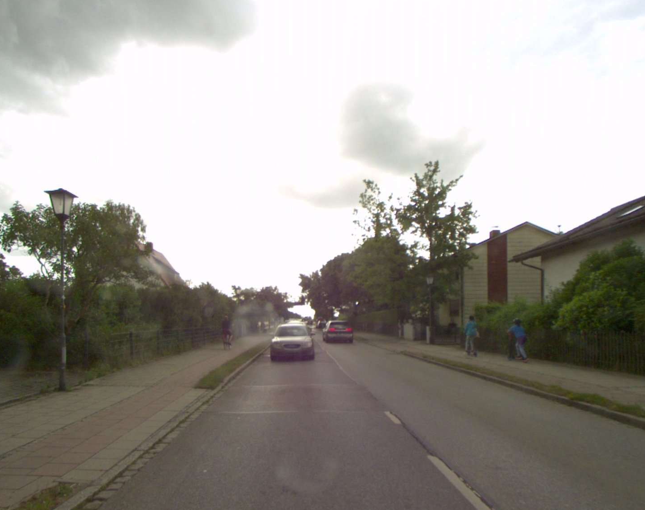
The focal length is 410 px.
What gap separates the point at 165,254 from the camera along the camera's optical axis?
2071 inches

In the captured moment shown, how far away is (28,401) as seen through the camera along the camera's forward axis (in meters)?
7.38

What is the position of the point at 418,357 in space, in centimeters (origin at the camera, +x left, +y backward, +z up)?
(-379, -1639, -418)

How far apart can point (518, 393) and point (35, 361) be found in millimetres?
12989

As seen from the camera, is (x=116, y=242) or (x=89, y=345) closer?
(x=116, y=242)

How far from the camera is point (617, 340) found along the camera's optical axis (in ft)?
34.8

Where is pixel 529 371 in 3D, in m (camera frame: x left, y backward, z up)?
(-5.79, -11.59, -3.34)

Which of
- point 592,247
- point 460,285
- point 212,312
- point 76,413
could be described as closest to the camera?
point 76,413

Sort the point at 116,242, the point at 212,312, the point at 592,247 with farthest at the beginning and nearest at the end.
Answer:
1. the point at 212,312
2. the point at 592,247
3. the point at 116,242

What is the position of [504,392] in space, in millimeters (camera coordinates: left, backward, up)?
(-4028, -9059, -3097)

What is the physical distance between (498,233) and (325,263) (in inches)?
1574

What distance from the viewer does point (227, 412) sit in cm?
705

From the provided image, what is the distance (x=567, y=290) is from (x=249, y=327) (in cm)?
3223

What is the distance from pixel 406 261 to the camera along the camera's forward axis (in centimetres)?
3156

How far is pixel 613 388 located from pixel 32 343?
46.4 ft

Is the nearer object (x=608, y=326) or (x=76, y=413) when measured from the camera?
(x=76, y=413)

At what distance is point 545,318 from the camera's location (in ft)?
45.7

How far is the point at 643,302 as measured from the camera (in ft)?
37.9

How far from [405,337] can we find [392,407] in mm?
23929

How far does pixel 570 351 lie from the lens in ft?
39.9

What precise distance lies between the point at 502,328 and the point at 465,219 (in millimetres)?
16672

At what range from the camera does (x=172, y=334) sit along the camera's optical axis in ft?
58.1

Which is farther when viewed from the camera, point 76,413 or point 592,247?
point 592,247
